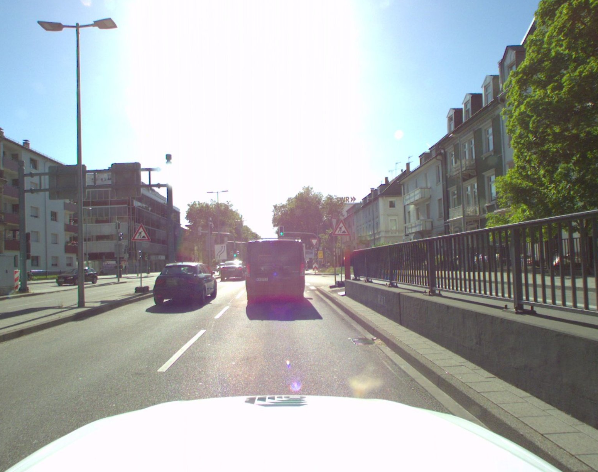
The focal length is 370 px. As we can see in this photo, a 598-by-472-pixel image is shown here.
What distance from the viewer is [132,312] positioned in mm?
10215

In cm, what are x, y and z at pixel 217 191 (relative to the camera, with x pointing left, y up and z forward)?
(861, 459, 3899)

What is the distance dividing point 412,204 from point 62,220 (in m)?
43.7

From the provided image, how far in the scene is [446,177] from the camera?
38.1 m

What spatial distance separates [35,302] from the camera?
50.0ft

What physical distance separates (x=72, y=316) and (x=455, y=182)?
3480 centimetres

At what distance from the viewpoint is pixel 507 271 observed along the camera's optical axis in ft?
15.1

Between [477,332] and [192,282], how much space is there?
8977 millimetres

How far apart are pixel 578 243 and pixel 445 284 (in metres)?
2.86

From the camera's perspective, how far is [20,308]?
1254 cm

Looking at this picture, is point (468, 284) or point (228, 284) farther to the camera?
point (228, 284)

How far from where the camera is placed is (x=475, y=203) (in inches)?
1313

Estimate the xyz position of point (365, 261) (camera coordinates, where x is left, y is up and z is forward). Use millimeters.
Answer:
(-2012, -795, 11718)

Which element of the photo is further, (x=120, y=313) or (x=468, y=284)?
(x=120, y=313)

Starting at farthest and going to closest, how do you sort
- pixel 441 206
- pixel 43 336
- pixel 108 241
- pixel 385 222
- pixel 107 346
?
pixel 108 241, pixel 385 222, pixel 441 206, pixel 43 336, pixel 107 346

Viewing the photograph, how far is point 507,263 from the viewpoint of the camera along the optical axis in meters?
4.61

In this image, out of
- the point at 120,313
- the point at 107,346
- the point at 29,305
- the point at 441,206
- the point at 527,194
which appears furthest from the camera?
the point at 441,206

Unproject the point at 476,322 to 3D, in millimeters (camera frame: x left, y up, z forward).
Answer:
(-2133, -1048, 4668)

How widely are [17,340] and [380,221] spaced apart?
194 feet

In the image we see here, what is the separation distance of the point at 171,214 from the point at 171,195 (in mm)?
1101

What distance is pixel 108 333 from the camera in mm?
7424

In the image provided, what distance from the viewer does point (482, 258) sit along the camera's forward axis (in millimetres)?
5169

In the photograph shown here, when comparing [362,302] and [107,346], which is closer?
[107,346]
